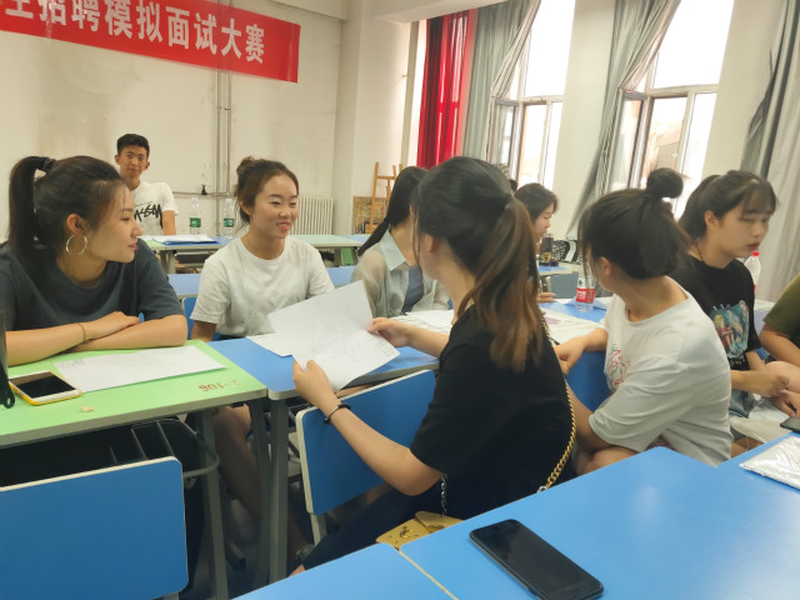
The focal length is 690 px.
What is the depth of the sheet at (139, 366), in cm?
148.7
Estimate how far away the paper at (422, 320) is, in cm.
208.8
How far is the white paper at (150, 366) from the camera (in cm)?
148.7
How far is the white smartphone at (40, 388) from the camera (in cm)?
131.7
